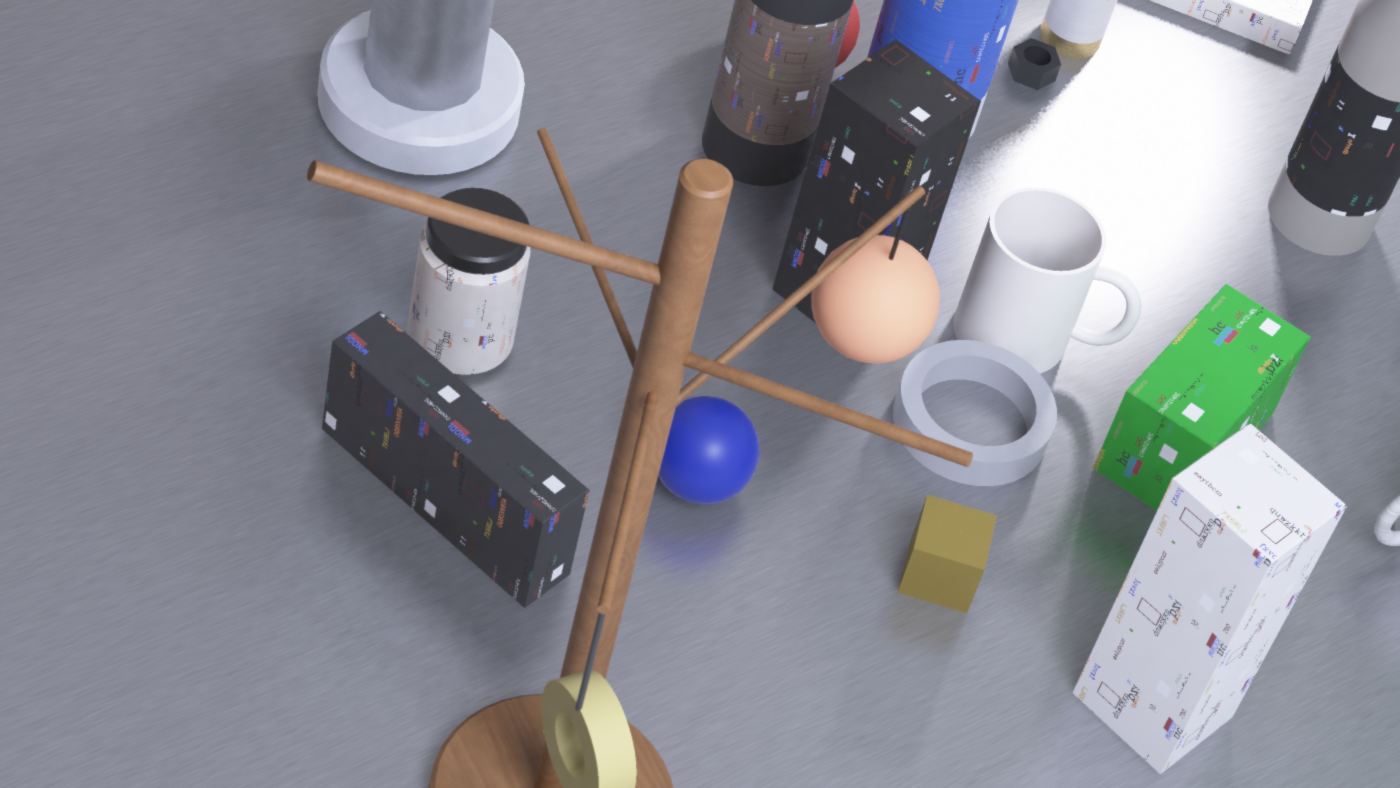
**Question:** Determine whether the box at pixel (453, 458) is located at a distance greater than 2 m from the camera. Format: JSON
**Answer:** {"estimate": false}

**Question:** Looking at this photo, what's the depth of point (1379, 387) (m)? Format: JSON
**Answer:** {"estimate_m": 2.01}

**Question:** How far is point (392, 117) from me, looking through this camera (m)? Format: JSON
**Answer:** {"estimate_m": 1.97}

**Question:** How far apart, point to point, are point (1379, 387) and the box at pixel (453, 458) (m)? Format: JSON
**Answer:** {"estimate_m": 0.66}

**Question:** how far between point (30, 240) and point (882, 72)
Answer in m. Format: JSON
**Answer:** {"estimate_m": 0.55}

